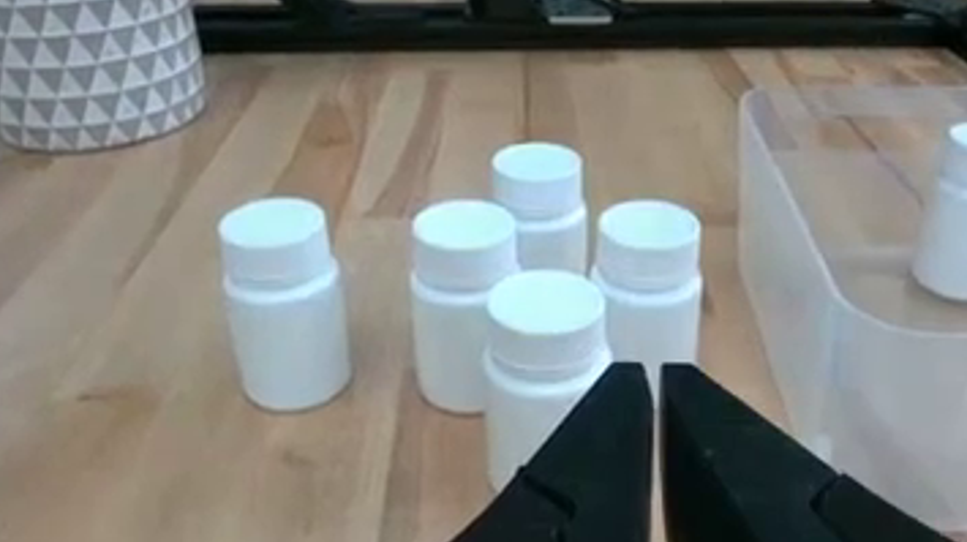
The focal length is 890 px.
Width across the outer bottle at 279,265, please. 3.9 cm
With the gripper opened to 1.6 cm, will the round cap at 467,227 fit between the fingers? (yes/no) No
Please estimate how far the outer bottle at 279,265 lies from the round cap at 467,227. 6.4 cm
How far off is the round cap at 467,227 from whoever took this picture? 30.5 cm
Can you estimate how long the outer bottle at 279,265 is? 7.8 cm
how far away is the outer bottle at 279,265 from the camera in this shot 29.9 cm
